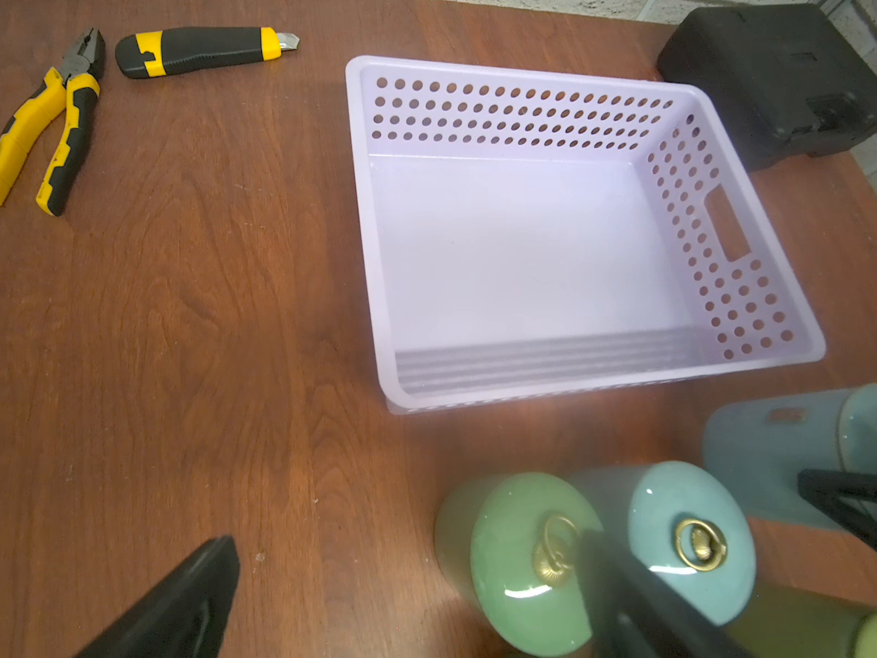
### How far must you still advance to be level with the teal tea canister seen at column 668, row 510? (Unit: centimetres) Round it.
8 cm more.

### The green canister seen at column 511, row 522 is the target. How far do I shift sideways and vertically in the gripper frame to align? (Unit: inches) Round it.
You'd move 2 in right and 3 in down.

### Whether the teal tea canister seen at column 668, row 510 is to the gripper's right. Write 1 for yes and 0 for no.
1

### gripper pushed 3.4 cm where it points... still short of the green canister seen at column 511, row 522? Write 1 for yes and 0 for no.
1

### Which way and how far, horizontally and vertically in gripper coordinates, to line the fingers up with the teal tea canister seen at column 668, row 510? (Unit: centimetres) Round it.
Move 14 cm right and 8 cm down.

